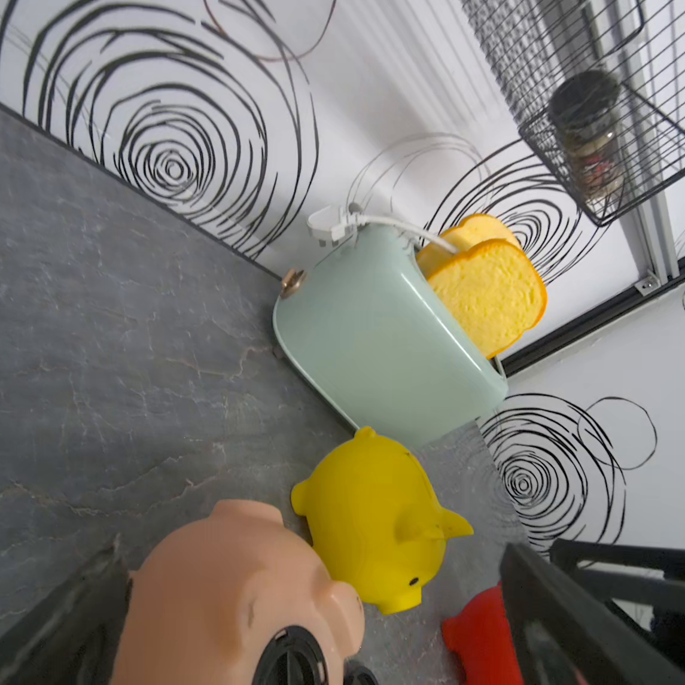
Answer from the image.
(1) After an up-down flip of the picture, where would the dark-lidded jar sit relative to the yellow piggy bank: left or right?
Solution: right
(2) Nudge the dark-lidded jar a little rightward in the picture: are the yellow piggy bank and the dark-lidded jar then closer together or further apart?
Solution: further apart
